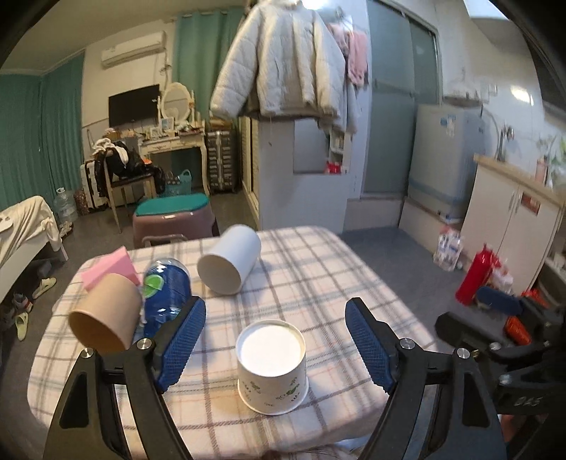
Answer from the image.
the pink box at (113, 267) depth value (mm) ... 274
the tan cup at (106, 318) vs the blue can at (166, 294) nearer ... tan cup
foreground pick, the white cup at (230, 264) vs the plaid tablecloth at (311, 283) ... white cup
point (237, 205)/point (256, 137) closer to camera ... point (256, 137)
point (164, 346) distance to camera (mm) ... 70
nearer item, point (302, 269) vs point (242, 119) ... point (302, 269)
